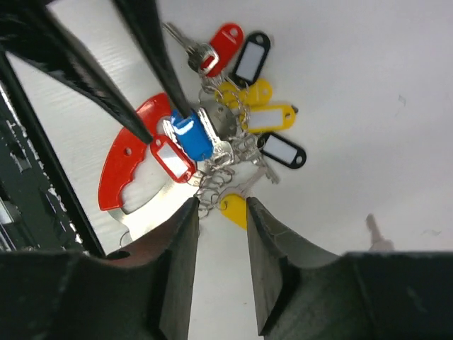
### With x counting up from the image's left edge, would assigning the red tag near (175, 162)'s x to the yellow tag near (258, 95) by mistake give an x that is too small or too large?
too small

### A horizontal line sweeps up the photo from the bottom edge. Which of the black tag near (245, 72) or the blue-tagged key near (192, 137) does it touch first?
the blue-tagged key

### Starting at the yellow tag near (258, 95) in the picture, which horizontal direction leads away from the red tag near (175, 162), right or left?
right

### If you slide a card upward over the picture from the bottom, which of the black tag near (245, 72) or the red tag near (175, 162) disappears sooner?
the red tag

